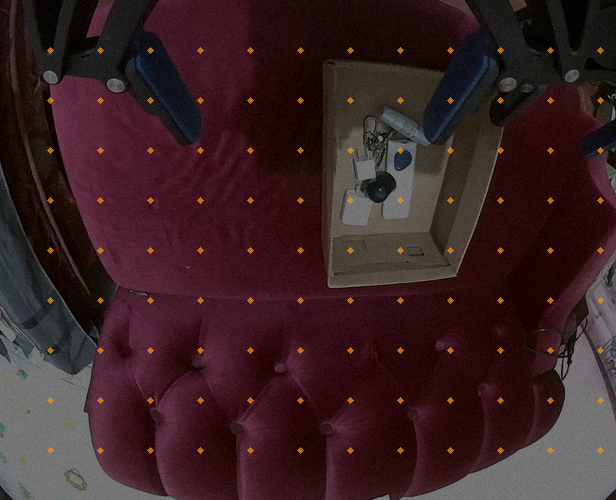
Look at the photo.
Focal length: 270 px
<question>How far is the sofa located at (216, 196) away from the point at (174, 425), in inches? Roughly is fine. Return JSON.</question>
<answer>{"result_in": 18}</answer>
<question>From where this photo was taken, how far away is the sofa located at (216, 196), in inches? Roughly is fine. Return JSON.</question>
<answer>{"result_in": 16}</answer>
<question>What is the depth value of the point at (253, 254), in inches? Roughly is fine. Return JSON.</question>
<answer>{"result_in": 19}</answer>
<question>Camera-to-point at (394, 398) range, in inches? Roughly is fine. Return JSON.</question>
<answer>{"result_in": 19}</answer>
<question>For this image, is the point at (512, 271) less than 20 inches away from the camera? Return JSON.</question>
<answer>{"result": false}</answer>
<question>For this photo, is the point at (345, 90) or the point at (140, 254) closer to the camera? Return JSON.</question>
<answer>{"result": "point at (345, 90)"}</answer>
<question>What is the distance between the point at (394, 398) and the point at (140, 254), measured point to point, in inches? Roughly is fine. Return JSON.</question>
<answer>{"result_in": 23}</answer>
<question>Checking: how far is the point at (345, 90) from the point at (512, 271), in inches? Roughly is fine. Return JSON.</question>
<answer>{"result_in": 26}</answer>
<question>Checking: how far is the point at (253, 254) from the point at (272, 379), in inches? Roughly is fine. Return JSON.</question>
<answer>{"result_in": 10}</answer>
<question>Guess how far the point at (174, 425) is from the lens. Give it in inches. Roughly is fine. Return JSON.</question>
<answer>{"result_in": 16}</answer>
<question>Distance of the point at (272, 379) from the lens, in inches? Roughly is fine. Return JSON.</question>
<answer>{"result_in": 19}</answer>
